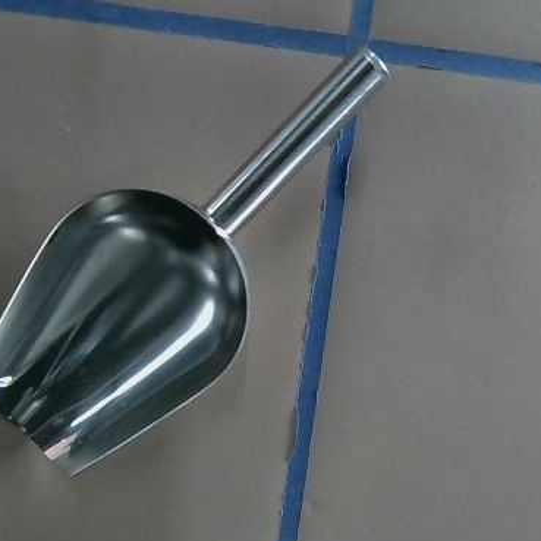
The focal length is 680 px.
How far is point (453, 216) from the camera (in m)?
0.347
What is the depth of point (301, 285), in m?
0.351
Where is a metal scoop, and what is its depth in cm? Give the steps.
Location: (119, 337)
Endpoints: (14, 424), (379, 59)
Apparent size = sqrt((379 - 14)**2 + (424 - 59)**2) = 516 px
True size ~ 24.2 cm
Distance from the camera = focal length * true size / apparent size = 680 * 24.2 / 516 = 31.9 cm
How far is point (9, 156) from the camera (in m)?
0.343
